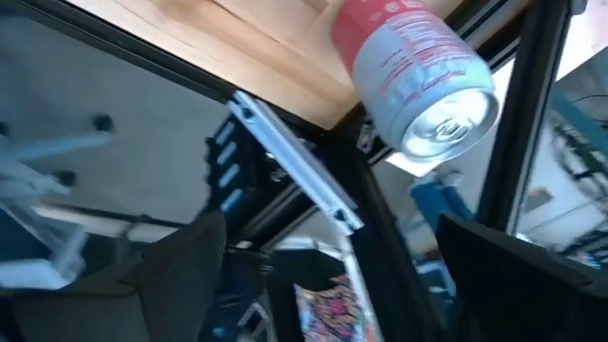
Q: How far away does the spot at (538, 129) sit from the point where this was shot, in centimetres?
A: 18 centimetres
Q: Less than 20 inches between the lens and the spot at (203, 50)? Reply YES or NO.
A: YES
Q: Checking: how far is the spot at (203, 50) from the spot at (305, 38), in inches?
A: 3 inches
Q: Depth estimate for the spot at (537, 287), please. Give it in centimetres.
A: 7 centimetres
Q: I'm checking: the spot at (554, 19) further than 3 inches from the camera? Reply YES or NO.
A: YES
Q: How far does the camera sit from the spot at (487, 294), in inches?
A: 3 inches
